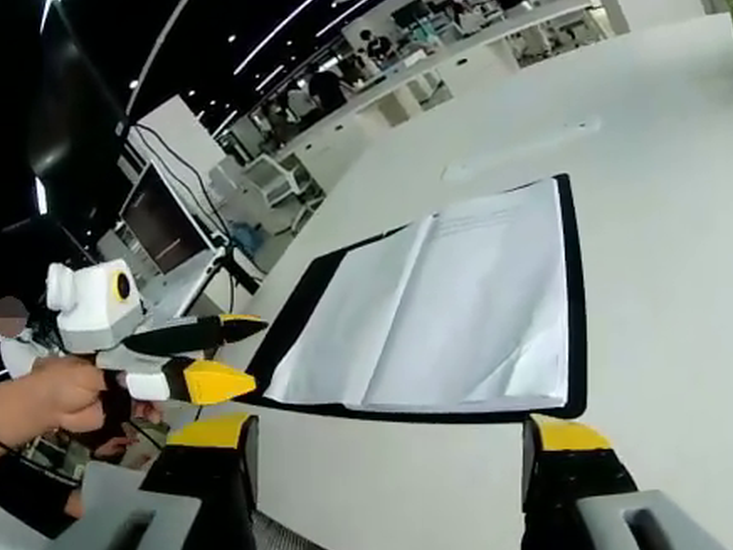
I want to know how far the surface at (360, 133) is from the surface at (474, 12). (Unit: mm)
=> around 2874 mm
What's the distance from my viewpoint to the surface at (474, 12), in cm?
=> around 355.3 cm
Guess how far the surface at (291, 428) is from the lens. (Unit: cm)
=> around 37.2 cm
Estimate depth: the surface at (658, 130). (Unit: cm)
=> around 32.3 cm
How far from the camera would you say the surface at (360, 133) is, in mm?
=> around 2640 mm
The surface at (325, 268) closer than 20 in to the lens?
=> no
